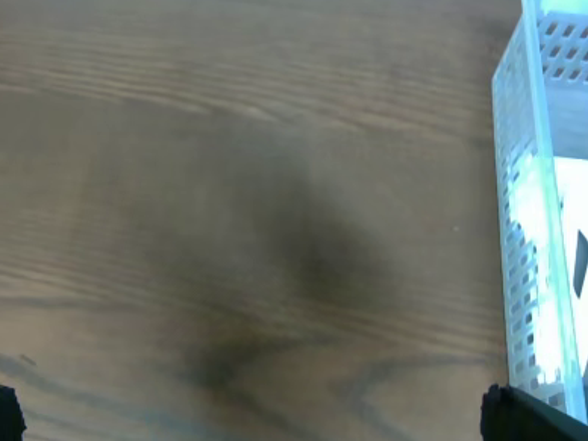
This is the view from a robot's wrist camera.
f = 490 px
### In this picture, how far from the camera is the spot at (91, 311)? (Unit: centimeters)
34

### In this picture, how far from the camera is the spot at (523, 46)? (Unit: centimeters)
39

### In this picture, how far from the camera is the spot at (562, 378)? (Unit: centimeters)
26

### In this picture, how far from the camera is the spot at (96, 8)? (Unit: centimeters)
48

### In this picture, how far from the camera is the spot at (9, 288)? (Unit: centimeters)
34

